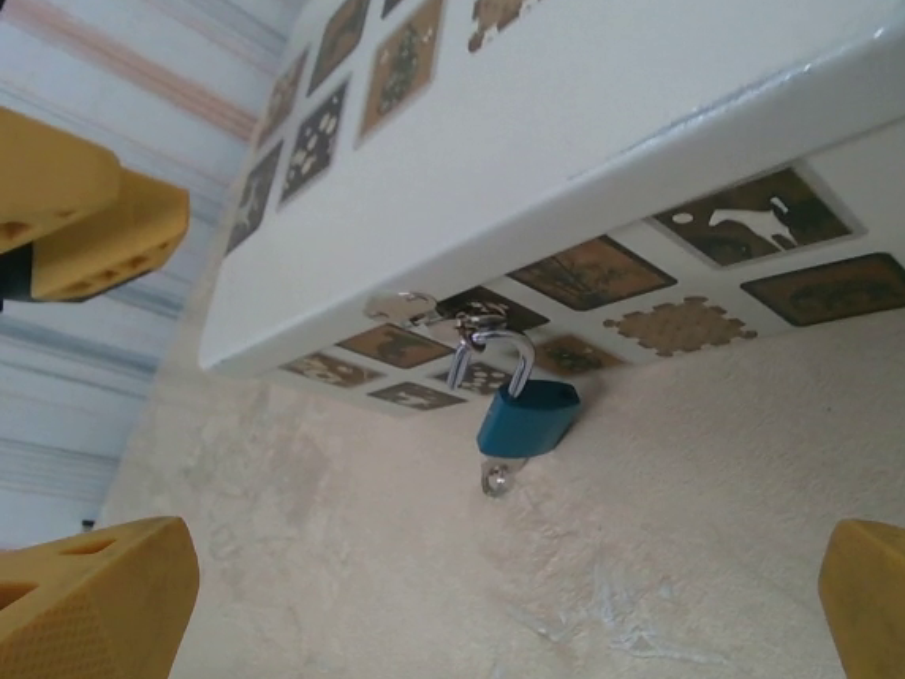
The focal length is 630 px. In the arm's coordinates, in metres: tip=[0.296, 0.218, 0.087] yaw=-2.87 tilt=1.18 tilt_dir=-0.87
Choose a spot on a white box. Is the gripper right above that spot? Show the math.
White box: at (665, 89)
Going straight down, the gripper lands at: (747, 596)
Gap right in the image ≈ 0.044 m (measured in the arm's xy plane; from this camera angle, the point appears left of the landing spot)
Gap up in the image ≈ 0.054 m
Image right, in the arm's axes = (cos(yaw), sin(yaw)) = (cos(-2.87), sin(-2.87)) = (-0.963, -0.268)
Image up, in the arm's axes = (-sin(yaw), cos(yaw)) = (0.268, -0.963)
Move = gap right × image right + gap up × image up = 0.044 × (-0.963, -0.268) + 0.054 × (0.268, -0.963) = (-0.028, -0.064) m
New position = tip + move = (0.296, 0.218) + (-0.028, -0.064) = (0.268, 0.154) m
Length of the move = √((-0.028)² + (-0.064)²) = 0.070 m
Lined up (within 0.02 m)? 0.070 ≥ 0.02, so no
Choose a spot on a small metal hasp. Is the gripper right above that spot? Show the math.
Small metal hasp: at (416, 307)
Going straight down, the gripper lands at: (747, 596)
Gap right in the image ≈ -0.032 m
Gap up in the image ≈ 0.059 m
Image right, in the arm's axes = (cos(yaw), sin(yaw)) = (cos(-2.87), sin(-2.87)) = (-0.963, -0.268)
Image up, in the arm's axes = (-sin(yaw), cos(yaw)) = (0.268, -0.963)
Move = gap right × image right + gap up × image up = -0.032 × (-0.963, -0.268) + 0.059 × (0.268, -0.963) = (0.047, -0.048) m
New position = tip + move = (0.296, 0.218) + (0.047, -0.048) = (0.343, 0.170) m
Length of the move = √(0.047² + (-0.048)²) = 0.067 m
Lined up (within 0.02 m)? 0.067 ≥ 0.02, so no
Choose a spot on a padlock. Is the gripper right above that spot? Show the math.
Padlock: at (527, 418)
Going straight down, the gripper lands at: (747, 596)
Gap right in the image ≈ -0.046 m
Gap up in the image ≈ 0.049 m
Image right, in the arm's axes = (cos(yaw), sin(yaw)) = (cos(-2.87), sin(-2.87)) = (-0.963, -0.268)
Image up, in the arm's axes = (-sin(yaw), cos(yaw)) = (0.268, -0.963)
Move = gap right × image right + gap up × image up = -0.046 × (-0.963, -0.268) + 0.049 × (0.268, -0.963) = (0.057, -0.035) m
New position = tip + move = (0.296, 0.218) + (0.057, -0.035) = (0.353, 0.183) m
Length of the move = √(0.057² + (-0.035)²) = 0.067 m
Lined up (within 0.02 m)? 0.067 ≥ 0.02, so no
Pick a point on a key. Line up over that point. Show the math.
Key: at (497, 481)
Going straight down, the gripper lands at: (747, 596)
Gap right in the image ≈ -0.080 m
Gap up in the image ≈ 0.043 m
Image right, in the arm's axes = (cos(yaw), sin(yaw)) = (cos(-2.87), sin(-2.87)) = (-0.963, -0.268)
Image up, in the arm's axes = (-sin(yaw), cos(yaw)) = (0.268, -0.963)
Move = gap right × image right + gap up × image up = -0.080 × (-0.963, -0.268) + 0.043 × (0.268, -0.963) = (0.089, -0.020) m
New position = tip + move = (0.296, 0.218) + (0.089, -0.020) = (0.385, 0.198) m
Length of the move = √(0.089² + (-0.020)²) = 0.091 m
Lined up before the move (within 0.02 m)? 0.091 ≥ 0.02, so no
